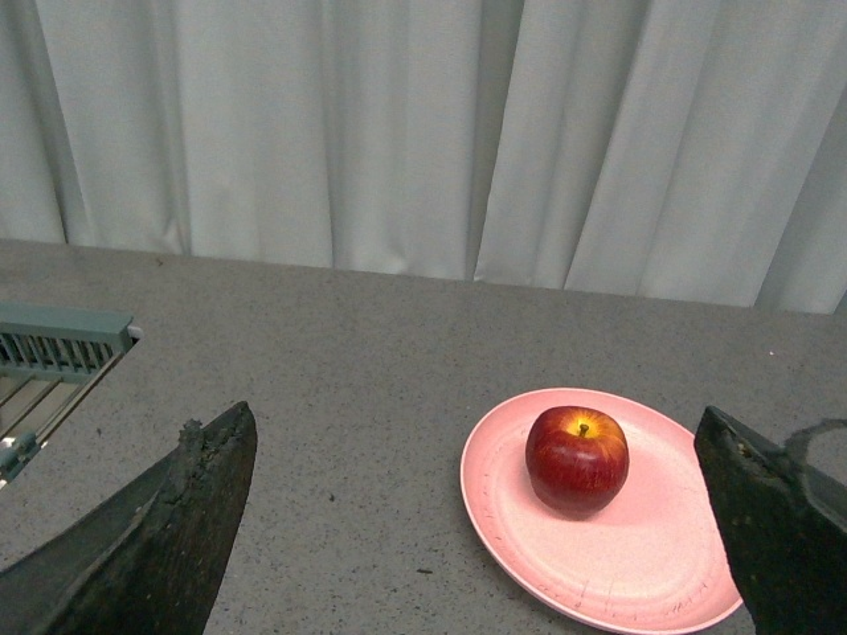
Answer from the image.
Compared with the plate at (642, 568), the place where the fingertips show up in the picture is higher.
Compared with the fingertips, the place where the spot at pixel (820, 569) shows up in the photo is lower.
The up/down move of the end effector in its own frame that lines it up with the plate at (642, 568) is 277 mm down.
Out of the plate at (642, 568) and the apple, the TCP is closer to the apple.
